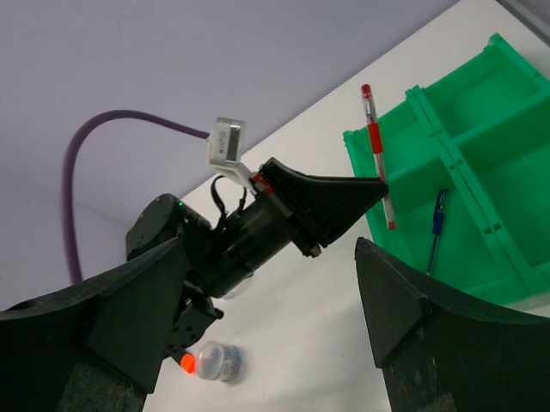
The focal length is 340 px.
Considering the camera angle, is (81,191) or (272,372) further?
(81,191)

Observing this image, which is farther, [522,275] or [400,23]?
[400,23]

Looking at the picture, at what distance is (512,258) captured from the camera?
31.4 centimetres

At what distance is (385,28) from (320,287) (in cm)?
53.5

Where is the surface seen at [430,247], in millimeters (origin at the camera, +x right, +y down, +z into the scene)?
(191, 57, 436)

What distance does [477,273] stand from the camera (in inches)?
15.15

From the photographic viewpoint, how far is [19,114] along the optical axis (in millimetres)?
788

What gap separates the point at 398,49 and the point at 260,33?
282 millimetres

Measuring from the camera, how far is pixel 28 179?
959 millimetres

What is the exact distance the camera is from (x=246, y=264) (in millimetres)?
332

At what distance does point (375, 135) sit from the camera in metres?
0.322

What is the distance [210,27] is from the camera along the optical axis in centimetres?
66.1

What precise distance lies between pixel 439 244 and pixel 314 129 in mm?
403

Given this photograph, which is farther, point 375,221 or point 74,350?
point 375,221

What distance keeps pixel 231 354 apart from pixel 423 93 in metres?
0.503

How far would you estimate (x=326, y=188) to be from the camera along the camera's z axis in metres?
0.324

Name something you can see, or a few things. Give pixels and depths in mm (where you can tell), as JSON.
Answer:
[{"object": "jar", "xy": [215, 362], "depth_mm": 554}, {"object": "cable", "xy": [94, 123]}]

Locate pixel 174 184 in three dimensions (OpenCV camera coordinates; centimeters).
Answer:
(-32.3, -5.8, 100.4)
